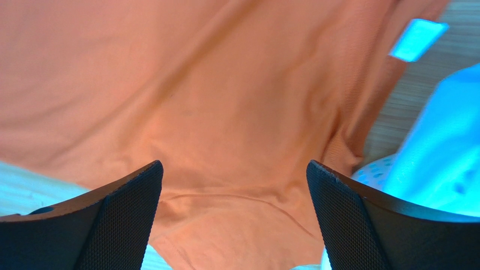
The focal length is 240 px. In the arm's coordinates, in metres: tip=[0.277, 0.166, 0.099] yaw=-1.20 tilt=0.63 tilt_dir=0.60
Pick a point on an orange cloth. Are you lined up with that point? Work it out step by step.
Orange cloth: pixel (225, 112)
Where the gripper would land, going straight down: (252, 128)
Error right in the picture ≈ -0.025 m
Error up in the picture ≈ 0.015 m
Picture right, in the arm's axes = (cos(yaw), sin(yaw)) = (cos(-1.20), sin(-1.20)) = (0.362, -0.932)
Picture up, in the arm's axes = (-sin(yaw), cos(yaw)) = (0.932, 0.362)
Move = error right * picture right + error up * picture up = -0.025 * (0.362, -0.932) + 0.015 * (0.932, 0.362) = (0.005, 0.029) m
New position = tip + move = (0.277, 0.166) + (0.005, 0.029) = (0.282, 0.195) m
Length of the move = sqrt(0.005^2 + 0.029^2) = 0.029 m
Lined up (within 0.02 m)? 0.029 >= 0.02, so no
